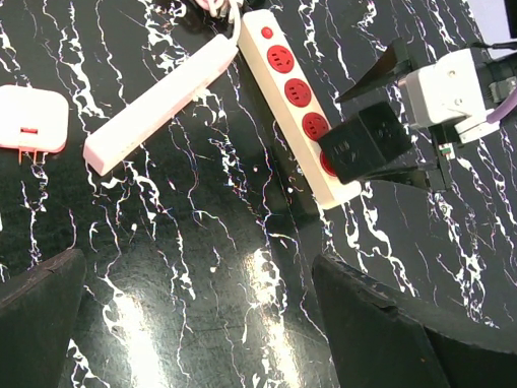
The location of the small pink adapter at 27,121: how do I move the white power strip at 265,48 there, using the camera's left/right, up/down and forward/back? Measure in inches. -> left by 9.0 inches; down by 4.3 inches; back by 4.2 inches
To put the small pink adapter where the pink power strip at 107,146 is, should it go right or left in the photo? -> right
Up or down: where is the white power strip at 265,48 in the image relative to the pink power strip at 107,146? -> up
